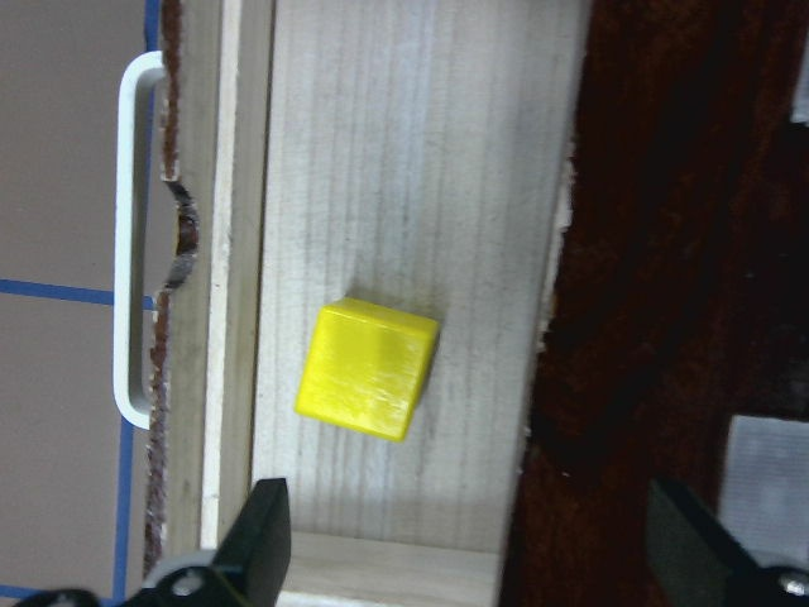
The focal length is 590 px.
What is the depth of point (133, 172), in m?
0.25
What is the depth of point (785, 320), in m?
0.19
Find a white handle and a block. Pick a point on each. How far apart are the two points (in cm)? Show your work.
White handle: at (144, 72), depth ~ 24.8 cm
Block: at (369, 357), depth ~ 24.1 cm
Gap in the image plane ~ 15.3 cm
Depth gap = 24.8 - 24.1 = 0.7 cm
Total distance = sqrt(gap in the image plane**2 + depth gap**2) = sqrt(15.3**2 + 0.7**2) = 15.3 cm
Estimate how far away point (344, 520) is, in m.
0.30
